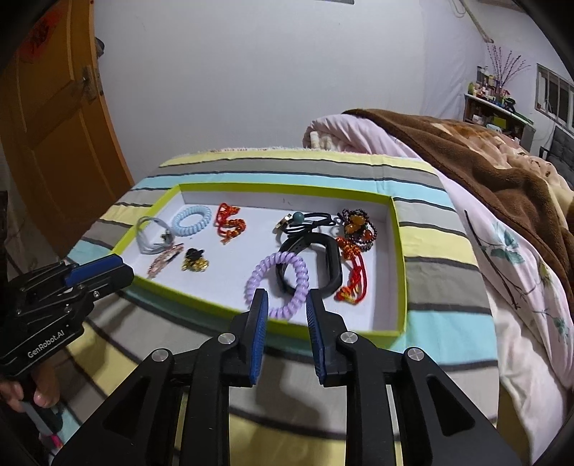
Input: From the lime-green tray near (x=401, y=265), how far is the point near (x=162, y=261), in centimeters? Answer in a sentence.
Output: A straight line from the lime-green tray near (x=401, y=265) to the point near (x=162, y=261) would be 23.4 centimetres long.
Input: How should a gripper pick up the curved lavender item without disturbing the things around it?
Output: Pinch one free part of its band gently and lift it straight up, clear of the black band beside it.
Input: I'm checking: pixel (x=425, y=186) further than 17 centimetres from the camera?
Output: yes
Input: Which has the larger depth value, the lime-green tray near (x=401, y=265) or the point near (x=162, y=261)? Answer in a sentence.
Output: Ranking the lime-green tray near (x=401, y=265) and the point near (x=162, y=261) by depth, the farther comes out as the point near (x=162, y=261).
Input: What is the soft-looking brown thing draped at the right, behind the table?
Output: It is a brown blanket or throw.
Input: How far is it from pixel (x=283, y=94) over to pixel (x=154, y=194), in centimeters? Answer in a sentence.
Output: The vector from pixel (x=283, y=94) to pixel (x=154, y=194) has a length of 109.1 centimetres.
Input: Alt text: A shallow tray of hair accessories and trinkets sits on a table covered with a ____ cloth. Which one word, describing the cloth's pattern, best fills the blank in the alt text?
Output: Striped
